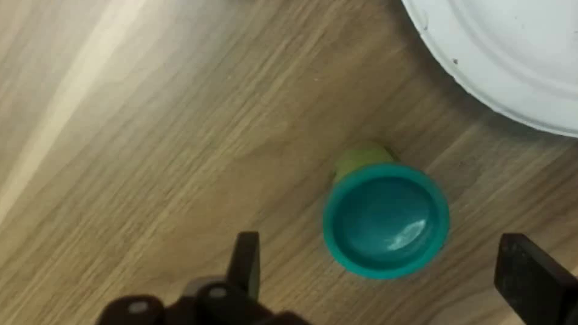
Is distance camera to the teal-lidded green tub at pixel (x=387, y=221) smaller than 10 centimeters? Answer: Nope
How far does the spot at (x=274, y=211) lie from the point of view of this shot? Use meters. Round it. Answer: About 0.24 meters
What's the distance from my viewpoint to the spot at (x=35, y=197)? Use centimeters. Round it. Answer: About 24 centimeters
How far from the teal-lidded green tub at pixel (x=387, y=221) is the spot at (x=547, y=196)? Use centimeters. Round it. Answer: About 10 centimeters
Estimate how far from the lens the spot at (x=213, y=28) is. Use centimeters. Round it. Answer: About 21 centimeters
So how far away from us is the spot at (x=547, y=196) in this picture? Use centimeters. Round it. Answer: About 23 centimeters
